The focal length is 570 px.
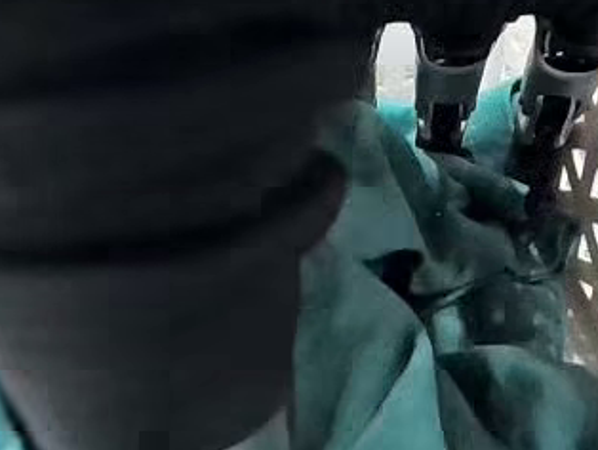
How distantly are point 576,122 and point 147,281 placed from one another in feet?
0.443

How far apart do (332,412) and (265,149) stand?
0.185 ft

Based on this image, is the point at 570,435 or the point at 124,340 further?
the point at 570,435

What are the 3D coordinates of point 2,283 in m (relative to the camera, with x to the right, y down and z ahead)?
(-0.024, 0.005, 0.053)

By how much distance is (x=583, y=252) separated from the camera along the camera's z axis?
6.60 inches

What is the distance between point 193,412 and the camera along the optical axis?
64 millimetres

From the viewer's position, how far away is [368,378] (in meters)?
0.100

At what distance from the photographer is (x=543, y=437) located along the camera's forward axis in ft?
0.320

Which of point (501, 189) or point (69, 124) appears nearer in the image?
point (69, 124)

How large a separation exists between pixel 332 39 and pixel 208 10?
0.042 ft

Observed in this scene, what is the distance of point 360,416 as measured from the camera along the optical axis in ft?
0.319

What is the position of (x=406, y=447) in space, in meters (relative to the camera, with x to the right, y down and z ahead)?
(0.017, 0.036, 0.089)

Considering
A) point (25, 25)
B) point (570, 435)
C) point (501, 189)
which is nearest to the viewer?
point (25, 25)

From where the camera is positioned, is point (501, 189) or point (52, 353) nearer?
point (52, 353)

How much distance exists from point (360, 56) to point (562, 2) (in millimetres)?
39

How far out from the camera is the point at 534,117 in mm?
142

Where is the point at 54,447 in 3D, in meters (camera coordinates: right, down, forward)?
(-0.026, 0.024, 0.067)

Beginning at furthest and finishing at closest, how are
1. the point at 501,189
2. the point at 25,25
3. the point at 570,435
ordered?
the point at 501,189
the point at 570,435
the point at 25,25

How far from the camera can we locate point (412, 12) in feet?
0.254

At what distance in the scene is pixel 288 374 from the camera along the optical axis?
0.070 m

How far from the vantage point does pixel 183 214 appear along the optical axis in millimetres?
55

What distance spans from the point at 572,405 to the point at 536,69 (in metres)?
0.073
